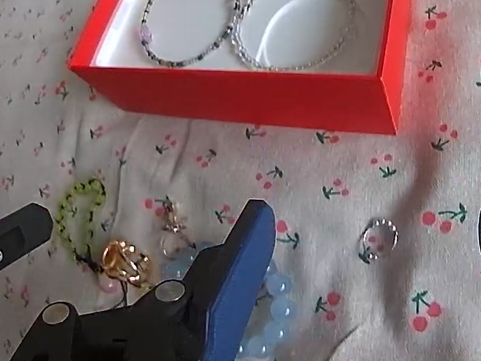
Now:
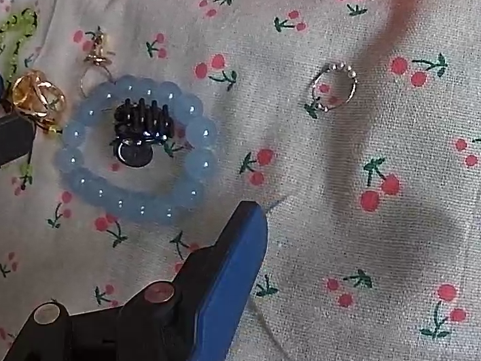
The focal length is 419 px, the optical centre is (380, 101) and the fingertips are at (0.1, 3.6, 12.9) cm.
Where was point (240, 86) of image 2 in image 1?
[304, 245]
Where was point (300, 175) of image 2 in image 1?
[364, 310]
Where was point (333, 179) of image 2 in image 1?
[390, 310]
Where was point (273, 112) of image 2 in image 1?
[334, 263]
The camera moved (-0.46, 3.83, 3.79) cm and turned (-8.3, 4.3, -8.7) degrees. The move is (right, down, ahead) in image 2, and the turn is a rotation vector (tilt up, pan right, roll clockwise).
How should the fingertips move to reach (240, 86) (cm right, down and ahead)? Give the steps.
In image 1: (304, 245)
Lens distortion: too large to triangulate
Depth ≈ 14.9 cm
Right of the camera ≈ -5.2 cm
Down from the camera ≈ -0.6 cm
Offset = (right, down, depth) − fingertips = (-5.2, -0.6, 14.9) − (0.1, 3.6, 12.9) = (-5.3, -4.2, 2.0) cm
Would closing now pinch that exact spot? no
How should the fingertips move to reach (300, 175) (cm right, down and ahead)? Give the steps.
In image 1: (364, 310)
Lens distortion: too large to triangulate
Depth ≈ 13.7 cm
Right of the camera = (x − centre x) × depth ÷ focal length = (300 − 380) × 13.7 ÷ 419 = -2.6 cm
Down from the camera = (y − centre y) × depth ÷ focal length = (175 − 101) × 13.7 ÷ 419 = 2.4 cm
Offset = (right, down, depth) − fingertips = (-2.6, 2.4, 13.7) − (0.1, 3.6, 12.9) = (-2.7, -1.2, 0.8) cm
Would closing now pinch that exact spot? maybe
